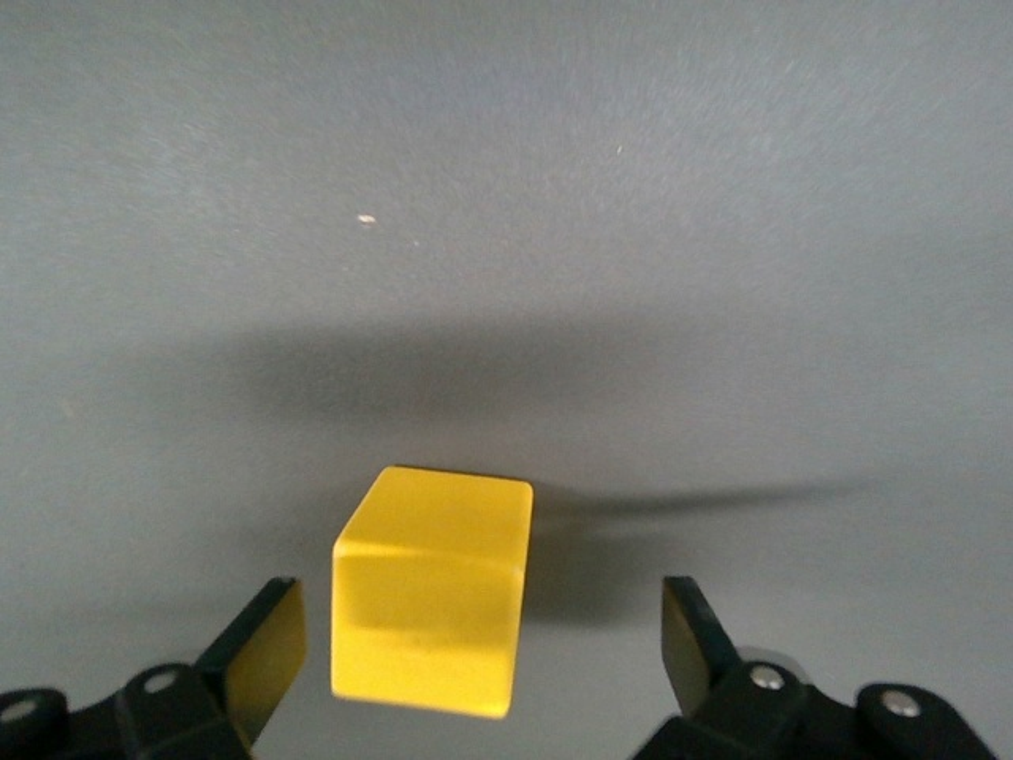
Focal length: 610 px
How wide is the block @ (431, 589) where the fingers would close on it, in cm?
4.7 cm

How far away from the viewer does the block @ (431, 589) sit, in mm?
150 mm

